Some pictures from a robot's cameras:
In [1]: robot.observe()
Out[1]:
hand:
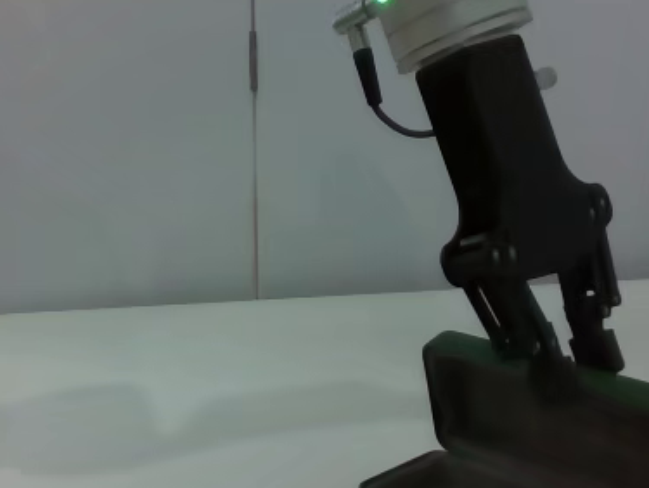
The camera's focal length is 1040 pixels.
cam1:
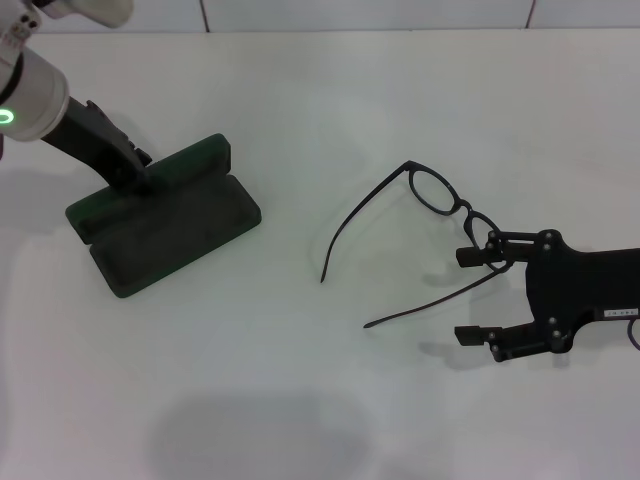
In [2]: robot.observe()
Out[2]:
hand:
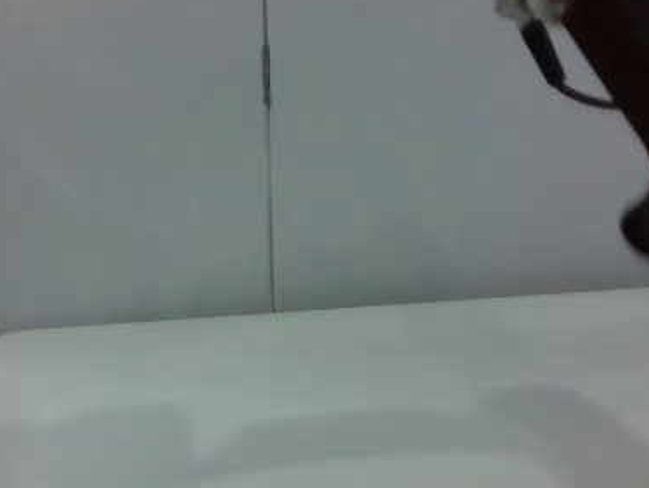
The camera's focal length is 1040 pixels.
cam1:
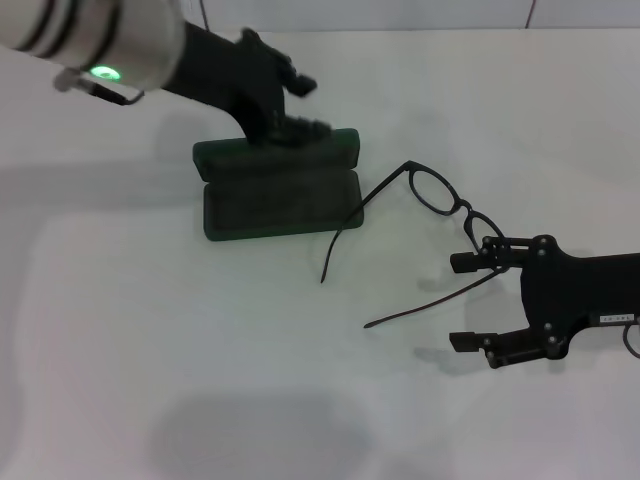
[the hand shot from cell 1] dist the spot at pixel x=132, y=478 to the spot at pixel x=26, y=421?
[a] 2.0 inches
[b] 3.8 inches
b
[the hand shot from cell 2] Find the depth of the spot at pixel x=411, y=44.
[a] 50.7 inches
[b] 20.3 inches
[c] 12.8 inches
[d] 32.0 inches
d
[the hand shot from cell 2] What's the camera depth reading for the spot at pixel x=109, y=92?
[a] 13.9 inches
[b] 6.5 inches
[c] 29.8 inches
c
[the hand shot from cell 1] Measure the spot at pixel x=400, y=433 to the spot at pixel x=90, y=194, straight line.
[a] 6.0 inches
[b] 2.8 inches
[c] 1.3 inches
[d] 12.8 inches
d
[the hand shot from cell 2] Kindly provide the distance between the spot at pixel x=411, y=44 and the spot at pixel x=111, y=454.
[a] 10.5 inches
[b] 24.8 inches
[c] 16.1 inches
c
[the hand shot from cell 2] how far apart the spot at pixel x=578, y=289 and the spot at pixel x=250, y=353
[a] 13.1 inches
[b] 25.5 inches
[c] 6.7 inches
a
